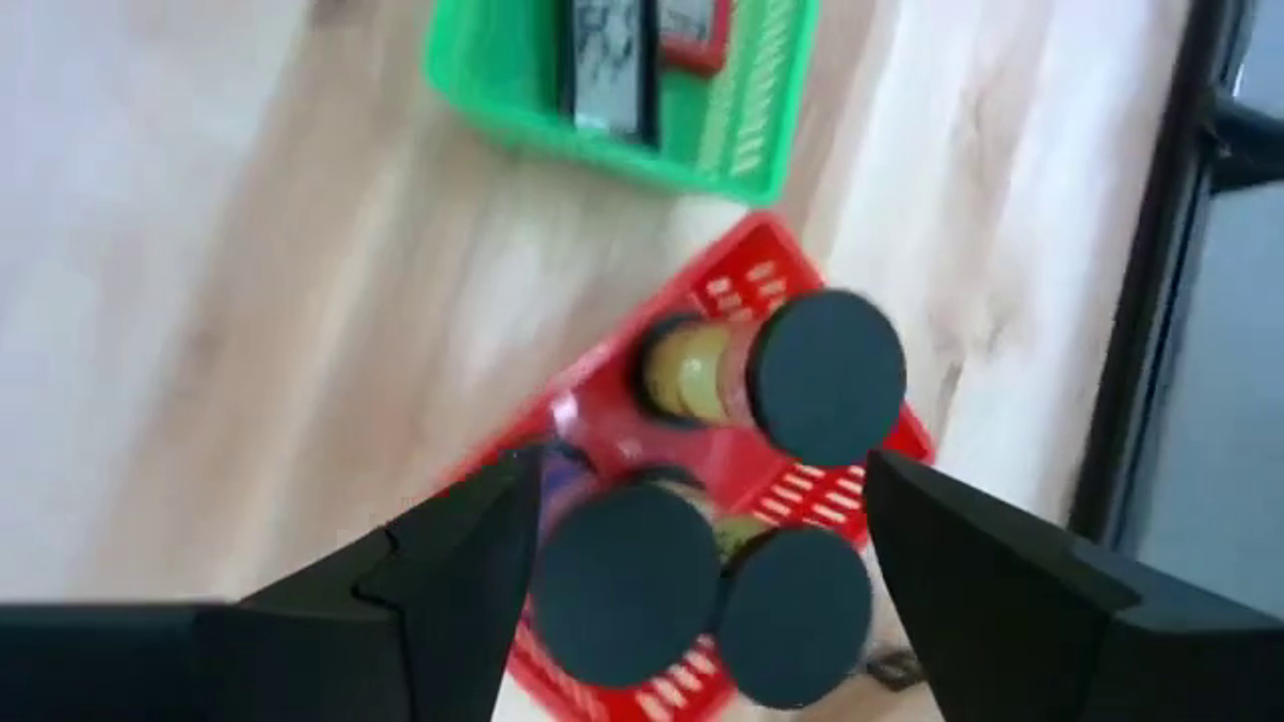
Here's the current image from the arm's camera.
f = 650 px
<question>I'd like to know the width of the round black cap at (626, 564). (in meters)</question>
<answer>~0.044 meters.</answer>
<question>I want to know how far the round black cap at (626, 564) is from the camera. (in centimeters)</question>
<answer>~14.5 centimeters.</answer>
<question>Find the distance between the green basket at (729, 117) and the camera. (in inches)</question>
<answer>~9.5 inches.</answer>
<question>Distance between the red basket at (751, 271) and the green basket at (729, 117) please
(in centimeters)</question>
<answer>~6.1 centimeters.</answer>
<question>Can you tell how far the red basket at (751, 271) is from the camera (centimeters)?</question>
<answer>~23.0 centimeters.</answer>
